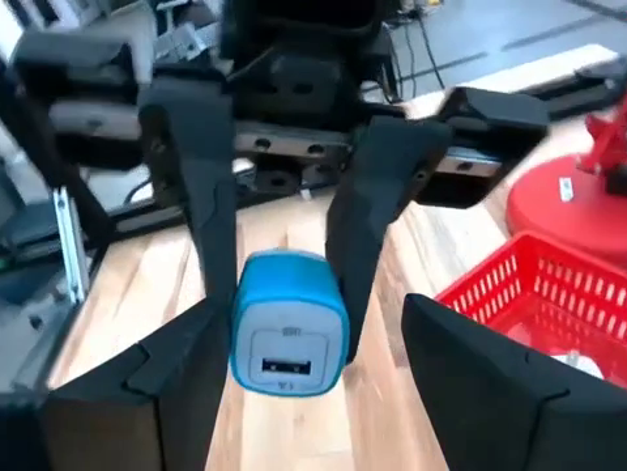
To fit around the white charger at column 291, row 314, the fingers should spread 3 cm.
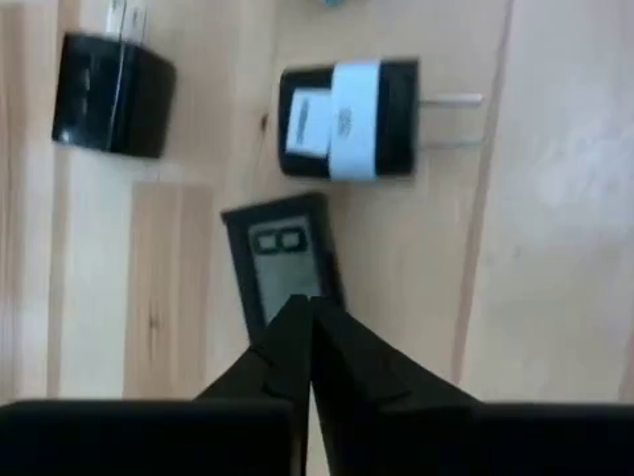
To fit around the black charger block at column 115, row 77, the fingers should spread 4 cm.
